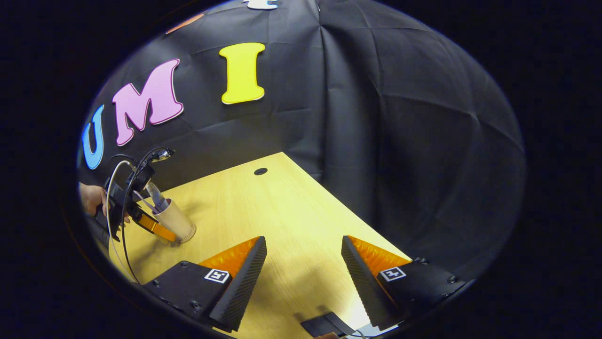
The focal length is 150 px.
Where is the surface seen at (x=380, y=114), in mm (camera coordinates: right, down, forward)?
(265, -224, 422)

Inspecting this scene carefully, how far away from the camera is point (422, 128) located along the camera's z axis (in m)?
0.31

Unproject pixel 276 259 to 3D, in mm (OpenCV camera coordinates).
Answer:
(-44, 175, 232)

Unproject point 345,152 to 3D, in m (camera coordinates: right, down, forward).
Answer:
(0.186, -0.101, 0.615)

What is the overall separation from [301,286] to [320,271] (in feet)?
0.15

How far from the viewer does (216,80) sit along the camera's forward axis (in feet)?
1.27

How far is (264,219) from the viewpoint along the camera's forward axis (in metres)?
0.34

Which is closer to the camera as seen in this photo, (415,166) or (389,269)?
(389,269)

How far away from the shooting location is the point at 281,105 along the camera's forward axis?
56.7 cm

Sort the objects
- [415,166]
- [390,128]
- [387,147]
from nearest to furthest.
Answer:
1. [415,166]
2. [390,128]
3. [387,147]

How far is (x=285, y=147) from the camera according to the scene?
0.71 meters

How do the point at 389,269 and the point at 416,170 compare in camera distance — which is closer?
the point at 389,269

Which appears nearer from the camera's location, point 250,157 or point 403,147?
point 403,147

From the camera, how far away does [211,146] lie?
21.16 inches

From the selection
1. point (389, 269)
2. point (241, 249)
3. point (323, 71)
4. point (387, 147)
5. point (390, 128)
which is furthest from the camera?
point (323, 71)

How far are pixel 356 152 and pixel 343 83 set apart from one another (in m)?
0.33

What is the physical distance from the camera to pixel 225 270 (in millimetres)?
76

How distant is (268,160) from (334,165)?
29.6 centimetres

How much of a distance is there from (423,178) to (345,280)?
396 millimetres

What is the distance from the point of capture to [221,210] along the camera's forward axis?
38.2 centimetres

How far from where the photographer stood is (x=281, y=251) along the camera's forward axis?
0.25 m

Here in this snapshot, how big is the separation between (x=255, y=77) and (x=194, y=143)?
1.242ft

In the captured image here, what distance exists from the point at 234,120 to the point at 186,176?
0.36 meters
